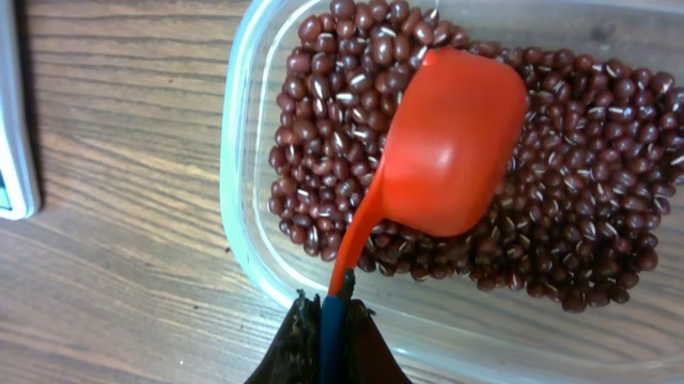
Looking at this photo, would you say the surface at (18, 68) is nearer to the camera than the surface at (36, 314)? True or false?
true
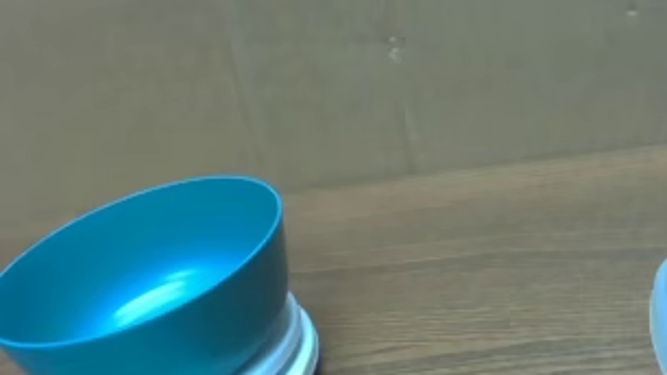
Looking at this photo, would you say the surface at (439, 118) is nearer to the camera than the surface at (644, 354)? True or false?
false
